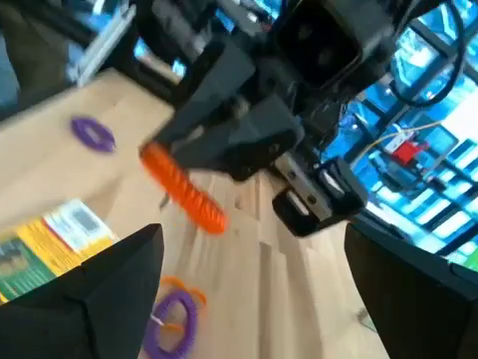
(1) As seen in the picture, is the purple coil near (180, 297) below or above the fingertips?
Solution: below
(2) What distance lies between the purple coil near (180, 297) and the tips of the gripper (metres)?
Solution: 0.189 meters
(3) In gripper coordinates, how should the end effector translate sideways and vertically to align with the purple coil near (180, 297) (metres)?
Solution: left by 0.054 meters and down by 0.134 meters
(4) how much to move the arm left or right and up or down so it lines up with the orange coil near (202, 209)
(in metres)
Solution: left by 0.021 meters and up by 0.002 meters
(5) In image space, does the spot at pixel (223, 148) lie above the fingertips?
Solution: yes
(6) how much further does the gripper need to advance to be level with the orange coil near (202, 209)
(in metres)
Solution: 0.012 meters
